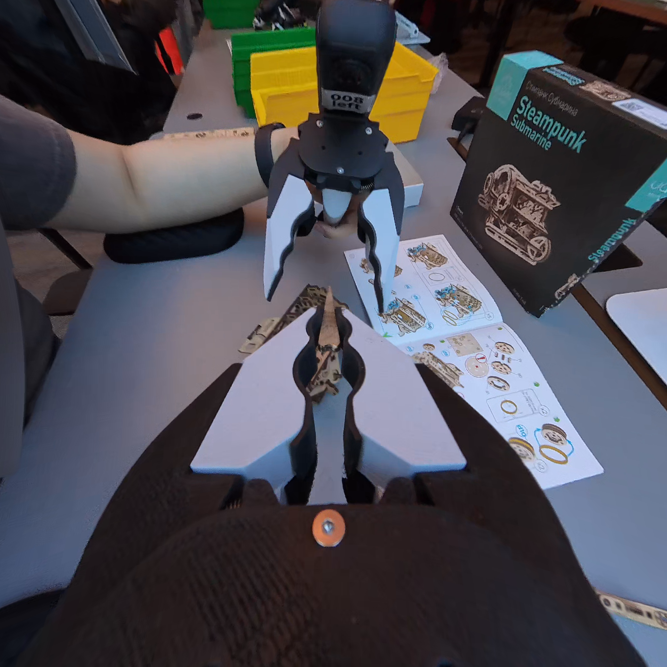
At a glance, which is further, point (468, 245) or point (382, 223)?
point (468, 245)

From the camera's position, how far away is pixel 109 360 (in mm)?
295

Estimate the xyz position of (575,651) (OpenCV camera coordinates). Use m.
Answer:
(0.033, 0.043, 0.038)

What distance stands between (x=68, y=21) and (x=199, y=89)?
25.2 centimetres

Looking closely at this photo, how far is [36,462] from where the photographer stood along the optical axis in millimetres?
242

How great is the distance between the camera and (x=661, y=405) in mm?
254

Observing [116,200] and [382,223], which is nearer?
[382,223]

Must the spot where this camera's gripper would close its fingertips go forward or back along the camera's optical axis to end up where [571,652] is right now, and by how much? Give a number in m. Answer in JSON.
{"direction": "back", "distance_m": 0.116}

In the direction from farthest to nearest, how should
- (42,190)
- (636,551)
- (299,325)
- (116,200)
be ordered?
(116,200) → (42,190) → (636,551) → (299,325)

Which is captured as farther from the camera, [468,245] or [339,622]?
[468,245]

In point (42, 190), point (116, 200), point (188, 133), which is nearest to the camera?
point (42, 190)

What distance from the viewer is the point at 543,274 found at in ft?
0.92

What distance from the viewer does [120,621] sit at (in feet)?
0.13

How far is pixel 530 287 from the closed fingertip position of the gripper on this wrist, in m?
0.26

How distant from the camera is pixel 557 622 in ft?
0.13

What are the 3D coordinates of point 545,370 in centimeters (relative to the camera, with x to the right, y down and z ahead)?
(20.9, 3.6, 27.5)

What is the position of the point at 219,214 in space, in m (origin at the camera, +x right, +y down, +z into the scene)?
(-0.152, -0.159, 0.374)

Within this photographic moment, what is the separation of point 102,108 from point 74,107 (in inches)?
11.18

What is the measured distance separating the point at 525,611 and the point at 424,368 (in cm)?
6.1

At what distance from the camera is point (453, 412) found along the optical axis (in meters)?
0.08

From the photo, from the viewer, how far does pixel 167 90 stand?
96.5cm

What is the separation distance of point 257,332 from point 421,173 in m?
0.42

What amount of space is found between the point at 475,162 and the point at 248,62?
523mm

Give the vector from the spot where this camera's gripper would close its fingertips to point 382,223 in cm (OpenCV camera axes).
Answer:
(4.2, -7.8, 8.0)

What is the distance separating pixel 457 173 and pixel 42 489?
25.41 inches

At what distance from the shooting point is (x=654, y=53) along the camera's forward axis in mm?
1248

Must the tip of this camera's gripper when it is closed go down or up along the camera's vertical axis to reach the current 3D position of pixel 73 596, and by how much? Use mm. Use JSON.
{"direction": "down", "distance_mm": 56}
